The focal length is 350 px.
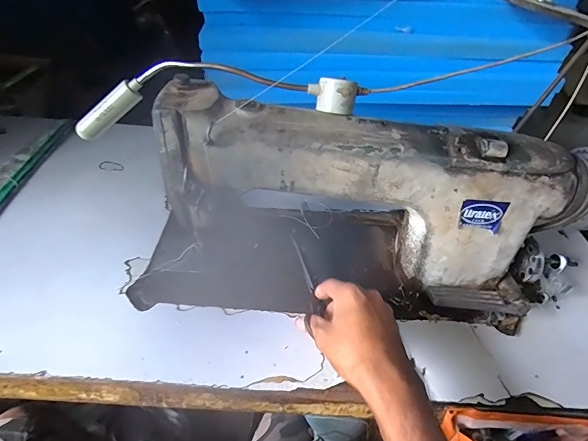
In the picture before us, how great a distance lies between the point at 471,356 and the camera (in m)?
0.421

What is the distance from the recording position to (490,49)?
63.2cm

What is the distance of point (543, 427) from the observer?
393 millimetres

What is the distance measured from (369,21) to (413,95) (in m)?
0.158

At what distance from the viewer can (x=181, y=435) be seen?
941mm

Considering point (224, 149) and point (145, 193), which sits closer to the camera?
point (224, 149)

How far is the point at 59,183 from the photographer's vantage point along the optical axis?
0.607 meters

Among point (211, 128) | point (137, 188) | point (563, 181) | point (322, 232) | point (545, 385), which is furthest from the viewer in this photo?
point (137, 188)

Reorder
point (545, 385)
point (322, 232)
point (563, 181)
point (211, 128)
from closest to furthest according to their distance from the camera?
point (211, 128) → point (563, 181) → point (545, 385) → point (322, 232)

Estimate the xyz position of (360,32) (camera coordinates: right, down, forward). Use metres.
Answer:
(0.121, -0.341, 0.644)

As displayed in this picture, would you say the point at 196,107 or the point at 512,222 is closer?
the point at 196,107

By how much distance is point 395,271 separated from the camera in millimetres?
520

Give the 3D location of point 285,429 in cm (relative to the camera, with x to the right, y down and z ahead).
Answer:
(-1.3, 30.6, 51.9)

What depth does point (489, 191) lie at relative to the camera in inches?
14.36

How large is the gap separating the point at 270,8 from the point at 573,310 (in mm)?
675

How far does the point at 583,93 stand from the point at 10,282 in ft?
9.407

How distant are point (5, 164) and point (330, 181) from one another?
0.609m

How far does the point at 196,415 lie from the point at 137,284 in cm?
66.8

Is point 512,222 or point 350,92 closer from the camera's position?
point 350,92

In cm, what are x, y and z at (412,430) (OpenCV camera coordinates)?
(8.9, 15.9, 26.7)

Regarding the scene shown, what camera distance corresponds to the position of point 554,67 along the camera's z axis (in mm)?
660

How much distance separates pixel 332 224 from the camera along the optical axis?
58.3 centimetres

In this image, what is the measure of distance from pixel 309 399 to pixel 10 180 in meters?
0.585
